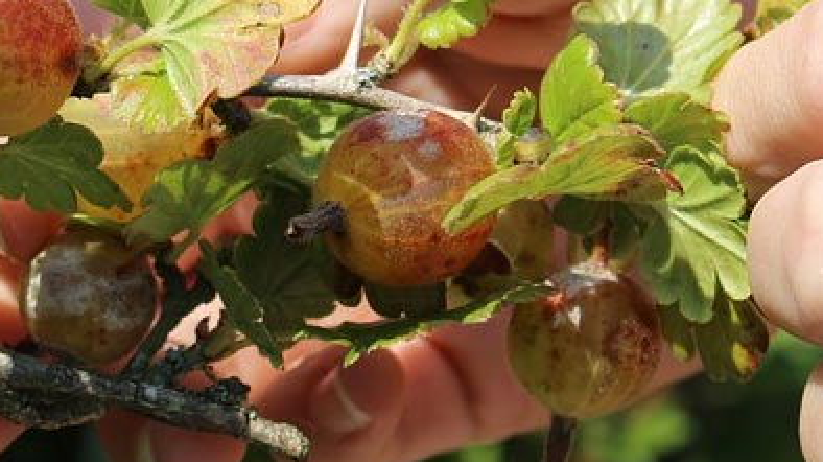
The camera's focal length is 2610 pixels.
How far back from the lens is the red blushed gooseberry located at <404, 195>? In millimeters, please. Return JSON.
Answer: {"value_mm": 264}
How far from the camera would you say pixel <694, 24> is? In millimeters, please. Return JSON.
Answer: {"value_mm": 293}
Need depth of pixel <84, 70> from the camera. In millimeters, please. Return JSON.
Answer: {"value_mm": 266}
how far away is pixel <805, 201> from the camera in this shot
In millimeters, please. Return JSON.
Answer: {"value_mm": 268}
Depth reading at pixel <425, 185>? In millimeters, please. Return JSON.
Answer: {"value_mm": 265}
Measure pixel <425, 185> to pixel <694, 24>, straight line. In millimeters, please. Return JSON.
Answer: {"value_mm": 46}
